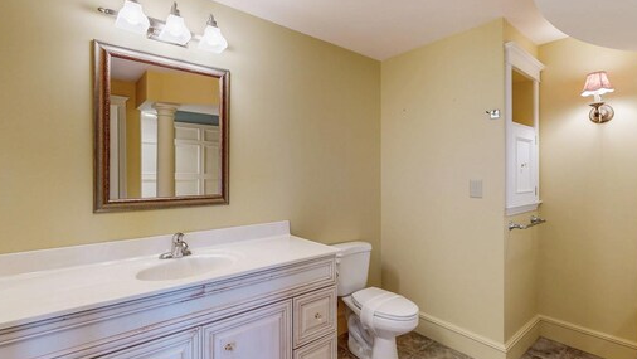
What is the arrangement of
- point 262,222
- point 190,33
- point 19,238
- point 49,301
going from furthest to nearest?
point 262,222, point 190,33, point 19,238, point 49,301

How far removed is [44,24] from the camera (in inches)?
56.8

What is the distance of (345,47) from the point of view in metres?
2.52

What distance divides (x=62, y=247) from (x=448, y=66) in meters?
2.59

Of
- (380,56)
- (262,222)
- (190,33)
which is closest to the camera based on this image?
(190,33)

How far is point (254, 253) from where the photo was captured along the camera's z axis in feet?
5.69

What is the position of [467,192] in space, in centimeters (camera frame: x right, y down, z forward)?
(109, 9, 222)

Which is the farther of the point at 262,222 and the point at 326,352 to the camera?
the point at 262,222

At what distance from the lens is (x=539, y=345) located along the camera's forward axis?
232 cm

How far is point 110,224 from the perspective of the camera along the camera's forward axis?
1.60 meters

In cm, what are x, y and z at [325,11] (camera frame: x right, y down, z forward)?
(5, -109, 201)

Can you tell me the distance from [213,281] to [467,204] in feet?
5.84

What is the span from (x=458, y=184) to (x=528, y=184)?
1.73 feet

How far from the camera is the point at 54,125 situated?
58.1 inches

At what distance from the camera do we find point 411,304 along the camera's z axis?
207cm

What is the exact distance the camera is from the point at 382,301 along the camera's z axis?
2107 mm

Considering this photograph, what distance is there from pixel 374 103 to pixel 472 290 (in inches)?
66.7

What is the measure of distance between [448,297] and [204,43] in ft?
7.86

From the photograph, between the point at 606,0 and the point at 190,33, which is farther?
the point at 190,33

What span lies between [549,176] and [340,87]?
5.97 feet

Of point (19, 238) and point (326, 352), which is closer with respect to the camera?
point (19, 238)

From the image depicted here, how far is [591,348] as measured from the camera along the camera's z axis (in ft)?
7.22

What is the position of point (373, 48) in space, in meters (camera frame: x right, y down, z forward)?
(0.46, -1.09, 2.55)
